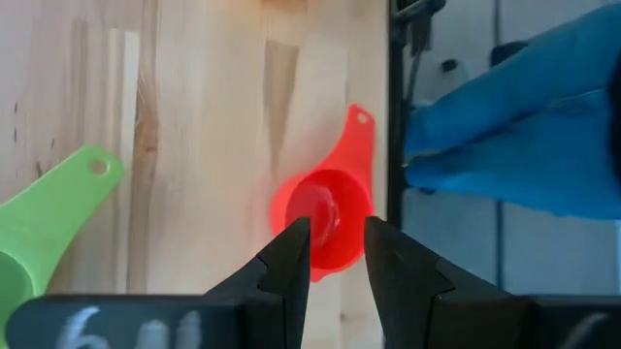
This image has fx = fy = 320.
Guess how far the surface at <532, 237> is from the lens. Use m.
1.673 meters

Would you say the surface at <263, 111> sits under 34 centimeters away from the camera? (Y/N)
Y

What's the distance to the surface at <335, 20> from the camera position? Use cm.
30.2 centimeters

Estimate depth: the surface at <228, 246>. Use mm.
250 millimeters

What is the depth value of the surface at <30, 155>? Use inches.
7.7 inches

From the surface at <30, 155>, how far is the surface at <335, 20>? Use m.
0.264 meters

